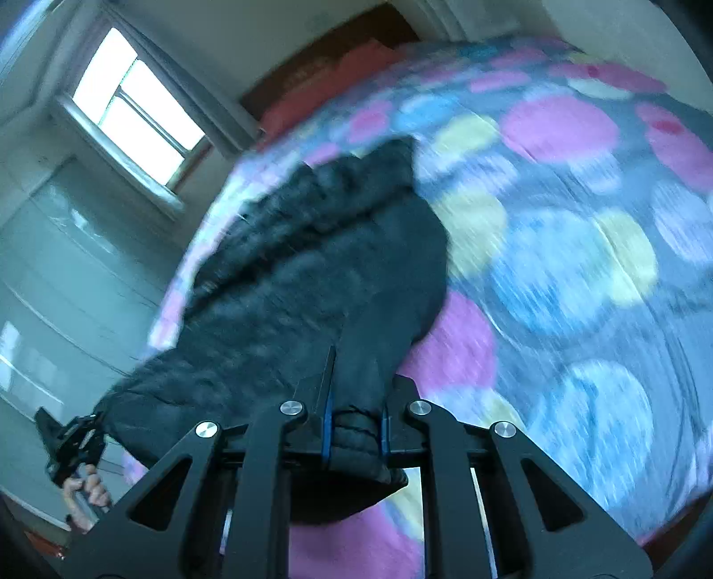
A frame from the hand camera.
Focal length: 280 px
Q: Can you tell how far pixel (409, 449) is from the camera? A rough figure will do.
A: It's about 6 centimetres away.
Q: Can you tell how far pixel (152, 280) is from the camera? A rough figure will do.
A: It's about 203 centimetres away.
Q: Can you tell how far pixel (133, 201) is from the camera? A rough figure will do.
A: It's about 185 centimetres away.
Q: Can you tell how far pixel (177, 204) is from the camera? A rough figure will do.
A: It's about 197 centimetres away.
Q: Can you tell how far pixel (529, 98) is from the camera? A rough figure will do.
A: It's about 28 centimetres away.
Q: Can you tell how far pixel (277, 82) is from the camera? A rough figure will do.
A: It's about 140 centimetres away.
